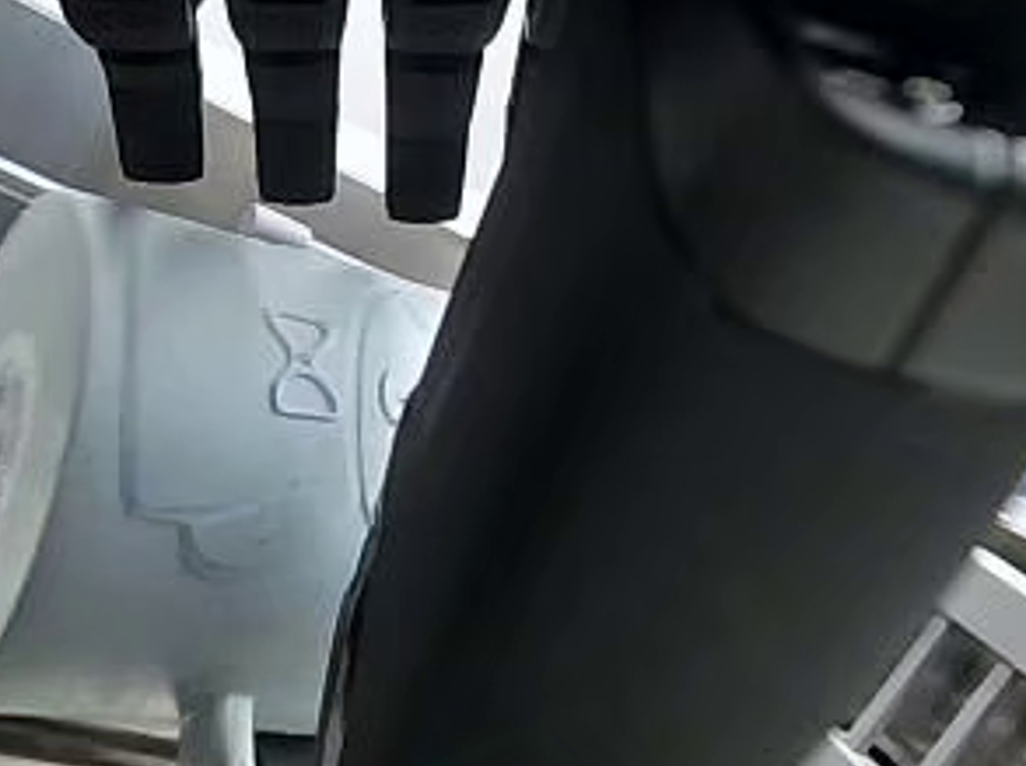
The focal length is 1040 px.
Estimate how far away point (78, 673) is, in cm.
10.2
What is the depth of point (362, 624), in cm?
7.4
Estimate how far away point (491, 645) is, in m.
0.06
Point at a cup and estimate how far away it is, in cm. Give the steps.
Pixel: (131, 508)
Edge pixels: (78, 720), (228, 232)
Apparent size = sqrt((228 - 78)^2 + (720 - 232)^2) = 511 px
True size: about 5.2 cm
Depth = focal length * true size / apparent size = 1040 * 5.2 / 511 = 10.6 cm
